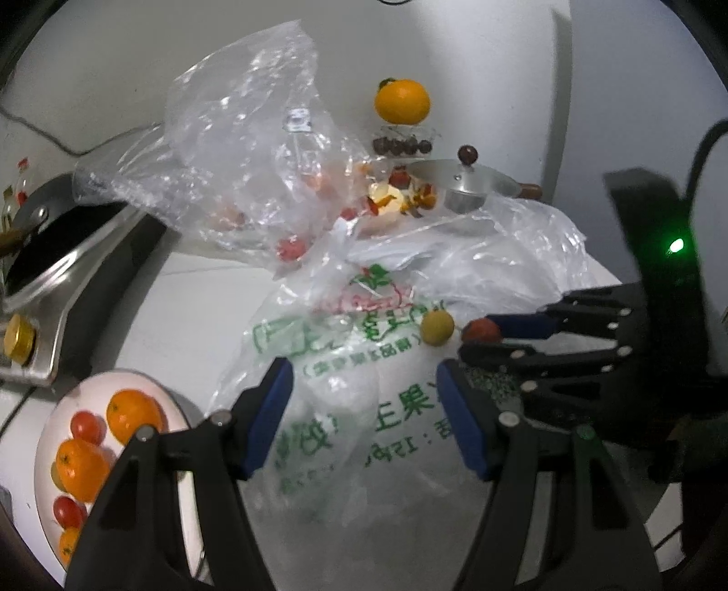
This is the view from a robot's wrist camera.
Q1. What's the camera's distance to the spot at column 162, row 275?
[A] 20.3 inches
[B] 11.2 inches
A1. B

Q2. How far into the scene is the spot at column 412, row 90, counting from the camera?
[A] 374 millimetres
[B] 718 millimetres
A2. A

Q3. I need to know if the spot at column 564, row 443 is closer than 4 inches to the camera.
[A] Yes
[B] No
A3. A

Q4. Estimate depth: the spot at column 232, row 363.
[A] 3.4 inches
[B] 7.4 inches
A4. B

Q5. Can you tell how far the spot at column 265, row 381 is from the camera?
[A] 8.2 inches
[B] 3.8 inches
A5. B

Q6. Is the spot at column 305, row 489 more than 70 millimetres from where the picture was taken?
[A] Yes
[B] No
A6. A

